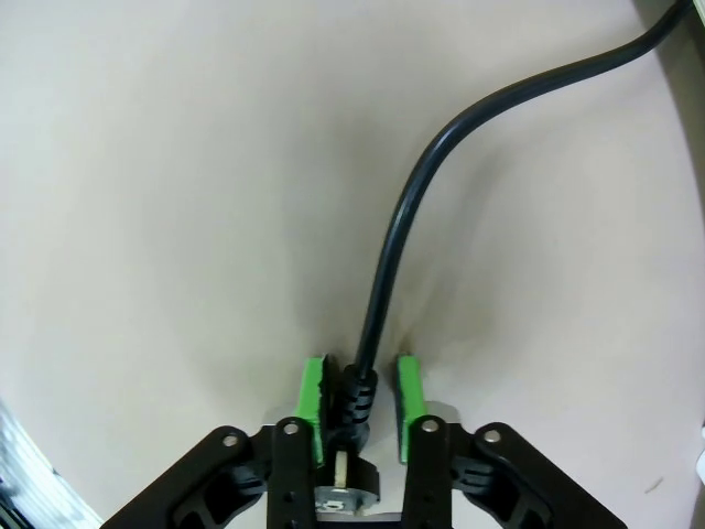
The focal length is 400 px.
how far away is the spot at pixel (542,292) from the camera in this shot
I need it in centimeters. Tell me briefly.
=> Around 14.6 centimeters.
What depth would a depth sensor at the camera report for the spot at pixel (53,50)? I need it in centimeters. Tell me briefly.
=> The spot at pixel (53,50) sits about 12.0 centimeters away.
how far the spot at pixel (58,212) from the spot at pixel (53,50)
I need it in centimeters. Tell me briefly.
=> Somewhere around 7.6 centimeters.
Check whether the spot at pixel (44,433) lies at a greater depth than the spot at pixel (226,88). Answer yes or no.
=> Yes.
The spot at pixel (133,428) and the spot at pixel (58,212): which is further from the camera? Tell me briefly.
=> The spot at pixel (133,428) is further away.
